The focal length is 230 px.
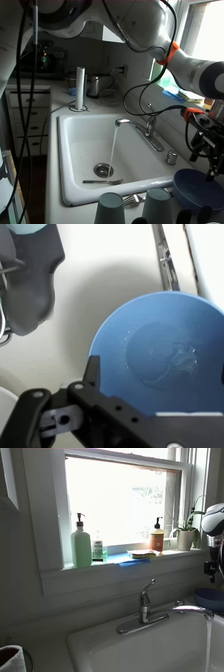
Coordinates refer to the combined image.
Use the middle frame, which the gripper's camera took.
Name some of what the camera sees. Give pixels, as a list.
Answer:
- blue bowl (167, 314)

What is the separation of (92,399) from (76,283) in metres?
0.22

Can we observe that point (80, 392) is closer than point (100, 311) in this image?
Yes

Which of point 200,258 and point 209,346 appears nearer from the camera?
point 209,346

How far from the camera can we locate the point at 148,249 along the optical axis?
0.904 ft

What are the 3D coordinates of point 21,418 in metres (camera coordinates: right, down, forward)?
(-0.036, 0.033, 0.093)

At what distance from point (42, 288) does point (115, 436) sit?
0.22 meters

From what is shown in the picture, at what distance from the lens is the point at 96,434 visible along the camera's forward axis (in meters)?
0.10

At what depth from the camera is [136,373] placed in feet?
0.89

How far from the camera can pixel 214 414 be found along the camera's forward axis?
0.10m

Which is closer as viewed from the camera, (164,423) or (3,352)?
(164,423)

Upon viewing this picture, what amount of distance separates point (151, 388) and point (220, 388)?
3.08 inches

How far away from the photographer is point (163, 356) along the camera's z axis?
0.861 ft

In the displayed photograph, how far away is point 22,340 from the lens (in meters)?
0.32

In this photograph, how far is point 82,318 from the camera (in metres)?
0.30

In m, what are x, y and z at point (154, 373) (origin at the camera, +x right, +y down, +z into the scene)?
(0.050, 0.045, 0.267)

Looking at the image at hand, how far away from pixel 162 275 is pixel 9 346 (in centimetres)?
23.0

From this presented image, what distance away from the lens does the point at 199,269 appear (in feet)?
0.89
